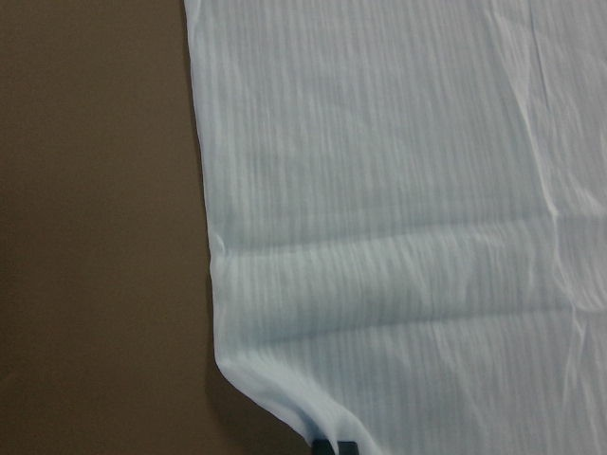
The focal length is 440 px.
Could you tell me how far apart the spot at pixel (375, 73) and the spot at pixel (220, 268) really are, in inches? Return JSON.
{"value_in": 4.8}
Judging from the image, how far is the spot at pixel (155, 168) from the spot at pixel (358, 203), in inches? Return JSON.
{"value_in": 3.7}
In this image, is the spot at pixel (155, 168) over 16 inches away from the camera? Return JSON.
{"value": false}
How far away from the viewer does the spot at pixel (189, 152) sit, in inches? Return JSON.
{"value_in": 8.0}
